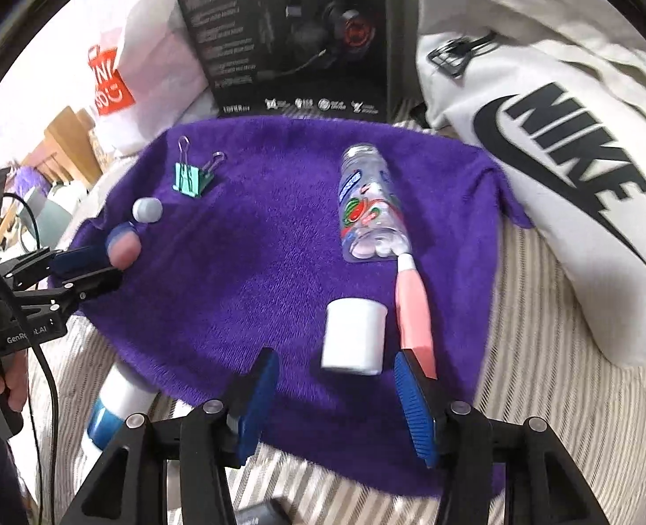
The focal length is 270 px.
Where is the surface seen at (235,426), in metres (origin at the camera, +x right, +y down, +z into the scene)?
(-0.026, 0.047, 0.066)

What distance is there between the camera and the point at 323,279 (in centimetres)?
15.8

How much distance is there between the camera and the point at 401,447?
0.341ft

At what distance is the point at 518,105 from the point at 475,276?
0.353 ft

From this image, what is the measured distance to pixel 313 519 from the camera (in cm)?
9.3

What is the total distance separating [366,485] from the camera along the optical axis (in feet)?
0.307

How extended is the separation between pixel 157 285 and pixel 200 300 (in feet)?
0.156

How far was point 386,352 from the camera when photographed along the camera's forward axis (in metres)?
0.131

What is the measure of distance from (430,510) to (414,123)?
308 millimetres

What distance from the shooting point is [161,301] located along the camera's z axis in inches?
6.63

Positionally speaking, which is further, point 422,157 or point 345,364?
point 422,157

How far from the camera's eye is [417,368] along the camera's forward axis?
3.64 inches

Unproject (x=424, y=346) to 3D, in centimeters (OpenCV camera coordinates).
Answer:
(4.8, 3.9, 11.8)

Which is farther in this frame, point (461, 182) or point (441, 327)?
point (461, 182)

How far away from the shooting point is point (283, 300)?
15.5 cm

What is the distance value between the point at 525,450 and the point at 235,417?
0.086 m

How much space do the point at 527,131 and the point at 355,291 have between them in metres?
0.141

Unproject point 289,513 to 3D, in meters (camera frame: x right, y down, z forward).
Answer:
(-0.020, 0.130, 0.096)

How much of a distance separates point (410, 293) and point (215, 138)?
0.736 feet

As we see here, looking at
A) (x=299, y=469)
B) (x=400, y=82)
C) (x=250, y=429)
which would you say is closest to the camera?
(x=250, y=429)

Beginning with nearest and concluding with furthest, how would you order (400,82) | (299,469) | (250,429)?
(250,429) → (299,469) → (400,82)

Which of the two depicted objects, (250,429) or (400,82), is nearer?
(250,429)

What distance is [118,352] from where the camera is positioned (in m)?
0.121
